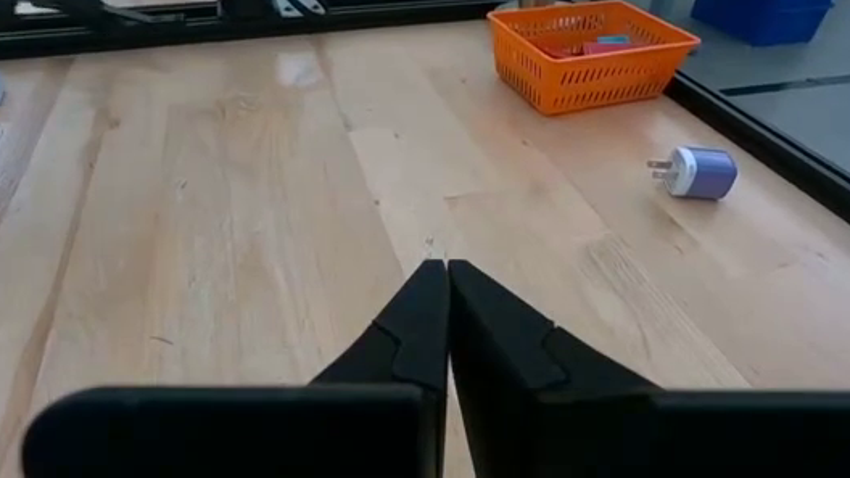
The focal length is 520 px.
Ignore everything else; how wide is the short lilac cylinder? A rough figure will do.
0.04 meters.
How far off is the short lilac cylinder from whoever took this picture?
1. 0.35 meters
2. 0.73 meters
1.
